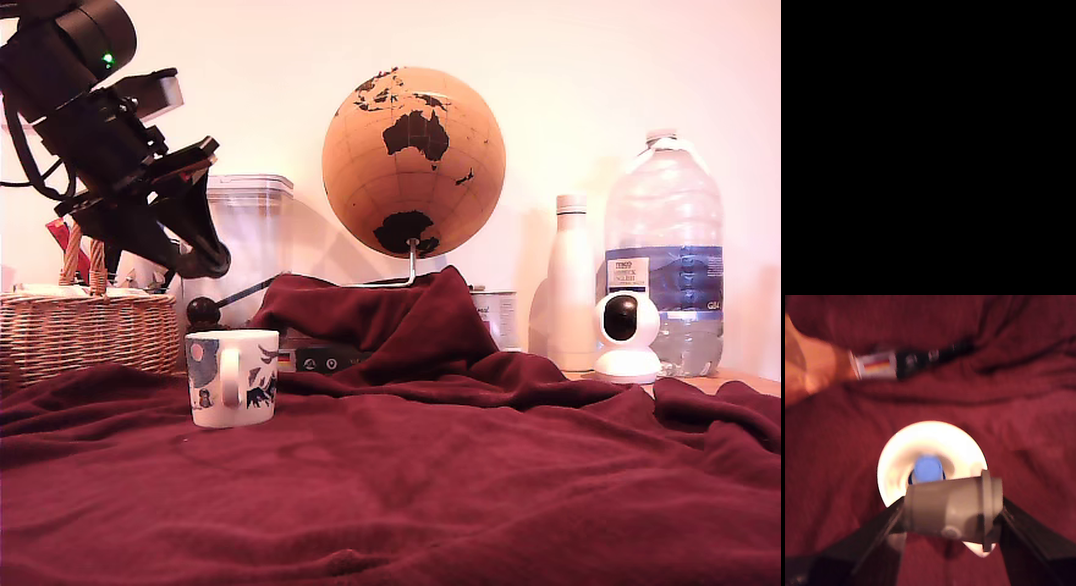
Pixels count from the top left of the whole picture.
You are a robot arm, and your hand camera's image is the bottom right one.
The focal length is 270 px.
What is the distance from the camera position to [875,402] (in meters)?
0.304

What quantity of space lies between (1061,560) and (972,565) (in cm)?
20.5

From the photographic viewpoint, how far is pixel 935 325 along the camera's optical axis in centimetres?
24.5

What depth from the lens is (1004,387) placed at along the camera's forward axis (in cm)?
32.1

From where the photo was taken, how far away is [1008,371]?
0.328 m

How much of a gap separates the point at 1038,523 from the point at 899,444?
0.135 meters

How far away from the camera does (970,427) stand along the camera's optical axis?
30.5 centimetres

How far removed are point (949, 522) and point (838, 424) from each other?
215mm

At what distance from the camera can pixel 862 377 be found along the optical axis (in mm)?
294

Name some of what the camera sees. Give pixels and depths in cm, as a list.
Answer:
- greyish coffee capsule [949, 507]: 11.5 cm
- coffee cup [895, 454]: 21.0 cm
- bright blue capsule [926, 468]: 23.4 cm

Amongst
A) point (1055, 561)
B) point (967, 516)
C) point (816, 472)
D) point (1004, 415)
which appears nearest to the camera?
point (1055, 561)

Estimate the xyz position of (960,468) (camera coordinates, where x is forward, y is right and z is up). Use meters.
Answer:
(0.227, 0.025, -0.024)

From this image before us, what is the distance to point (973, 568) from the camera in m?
0.252

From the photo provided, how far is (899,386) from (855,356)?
0.055 meters

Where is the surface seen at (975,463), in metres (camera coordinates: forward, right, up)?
(0.212, 0.035, -0.018)

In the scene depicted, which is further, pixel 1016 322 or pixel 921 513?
pixel 1016 322

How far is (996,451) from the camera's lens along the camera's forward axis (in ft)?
0.979

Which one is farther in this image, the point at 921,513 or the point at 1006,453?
the point at 1006,453
